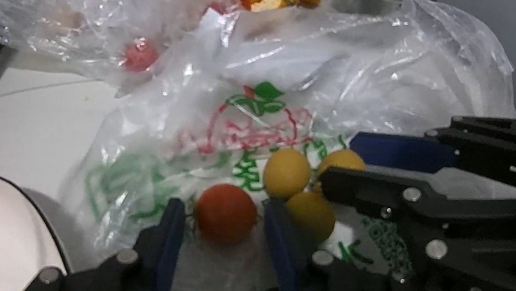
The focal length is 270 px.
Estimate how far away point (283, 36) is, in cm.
12.9
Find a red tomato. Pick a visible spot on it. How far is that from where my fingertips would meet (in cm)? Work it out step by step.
Where the fingertips would meet: at (221, 210), depth ≈ 13.1 cm
Red tomato: at (227, 212), depth ≈ 11.0 cm
Ahead = object depth − fingertip depth = 11.0 − 13.1 = -2.1 cm
Right of the fingertips ≈ 0.2 cm
Down from the fingertips ≈ -0.4 cm
Total distance = √(ahead² + right² + down²) = √((-2.1)² + 0.2² + (-0.4)²) = 2.1 cm
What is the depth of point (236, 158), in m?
0.147
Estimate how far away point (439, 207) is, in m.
0.065
